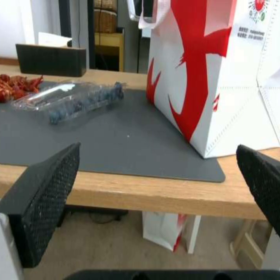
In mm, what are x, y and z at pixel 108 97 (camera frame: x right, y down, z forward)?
(-76, -78, 467)

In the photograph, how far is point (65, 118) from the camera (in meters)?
0.391

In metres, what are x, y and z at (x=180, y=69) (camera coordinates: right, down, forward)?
(0.078, -0.101, 0.358)

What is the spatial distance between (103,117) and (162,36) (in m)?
0.187

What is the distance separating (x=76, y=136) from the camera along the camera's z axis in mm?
358

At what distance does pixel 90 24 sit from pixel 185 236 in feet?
4.285

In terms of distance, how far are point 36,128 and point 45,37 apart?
452 mm

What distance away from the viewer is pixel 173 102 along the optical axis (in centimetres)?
39.2

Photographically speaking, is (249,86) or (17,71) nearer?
(249,86)

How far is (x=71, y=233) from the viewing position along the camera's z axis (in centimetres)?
119.2

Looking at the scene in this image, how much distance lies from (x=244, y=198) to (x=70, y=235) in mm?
1156

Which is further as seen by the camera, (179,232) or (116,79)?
(179,232)

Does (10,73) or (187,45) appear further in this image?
(10,73)

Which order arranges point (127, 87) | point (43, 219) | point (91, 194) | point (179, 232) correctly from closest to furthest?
point (43, 219), point (91, 194), point (127, 87), point (179, 232)

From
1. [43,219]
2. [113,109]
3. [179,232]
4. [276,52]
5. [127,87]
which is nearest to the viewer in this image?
[43,219]

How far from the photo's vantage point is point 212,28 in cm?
28.1

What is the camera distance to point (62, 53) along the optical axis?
68.0cm

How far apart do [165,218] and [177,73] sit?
841 mm

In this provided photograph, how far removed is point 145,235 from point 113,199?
1010 mm

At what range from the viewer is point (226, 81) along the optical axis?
0.294 m

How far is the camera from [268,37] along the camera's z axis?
0.991ft

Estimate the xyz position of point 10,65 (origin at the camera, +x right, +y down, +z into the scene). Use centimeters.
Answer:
(-54.1, -23.5, 78.8)

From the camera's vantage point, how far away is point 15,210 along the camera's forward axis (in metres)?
0.071
